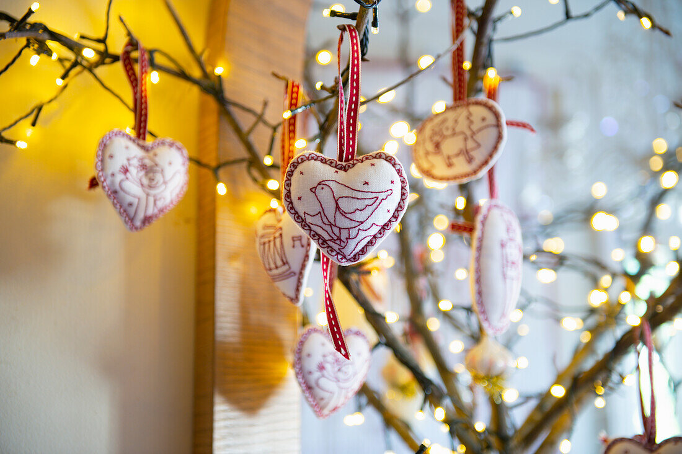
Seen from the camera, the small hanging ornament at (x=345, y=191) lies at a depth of 43 cm.
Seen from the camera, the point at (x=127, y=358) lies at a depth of 61 cm.
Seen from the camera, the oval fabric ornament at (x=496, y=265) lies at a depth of 56 cm.
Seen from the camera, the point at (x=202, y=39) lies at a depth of 69 cm.
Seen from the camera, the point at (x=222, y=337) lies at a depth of 61 cm.
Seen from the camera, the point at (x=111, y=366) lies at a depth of 60 cm.
